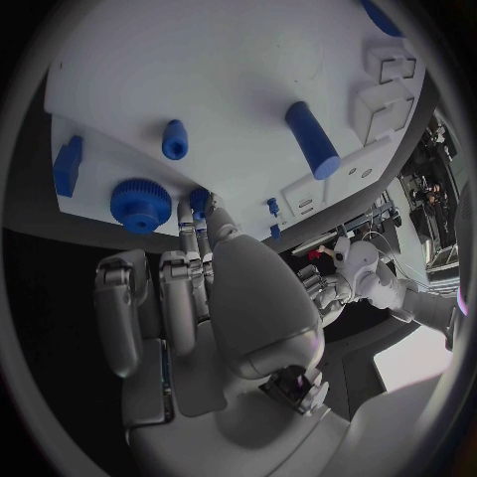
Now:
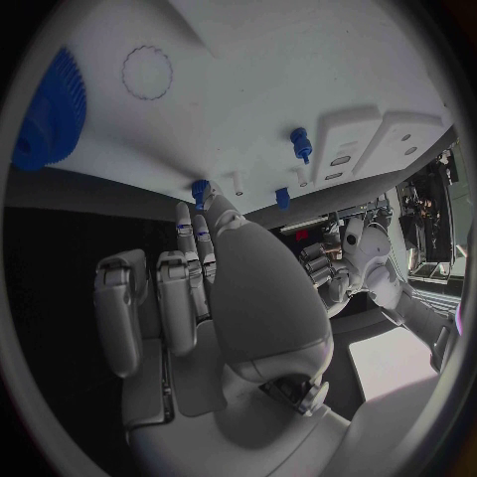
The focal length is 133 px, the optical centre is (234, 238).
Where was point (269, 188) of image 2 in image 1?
[263, 226]
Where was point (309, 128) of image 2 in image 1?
[276, 195]
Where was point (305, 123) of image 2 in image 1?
[272, 194]
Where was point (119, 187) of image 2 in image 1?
[169, 237]
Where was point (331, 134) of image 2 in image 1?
[289, 195]
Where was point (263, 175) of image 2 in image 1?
[257, 221]
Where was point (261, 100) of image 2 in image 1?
[246, 196]
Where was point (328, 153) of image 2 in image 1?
[293, 202]
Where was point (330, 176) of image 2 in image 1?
[305, 210]
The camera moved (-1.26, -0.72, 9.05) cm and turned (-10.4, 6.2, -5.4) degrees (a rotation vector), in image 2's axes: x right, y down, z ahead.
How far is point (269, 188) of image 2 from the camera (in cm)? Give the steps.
Match in image 1: (263, 226)
Lens distortion: too large to triangulate
Depth: about 17.9 cm
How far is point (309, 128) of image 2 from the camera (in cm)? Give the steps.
Match in image 1: (276, 195)
Lens distortion: too large to triangulate
Depth: about 7.9 cm
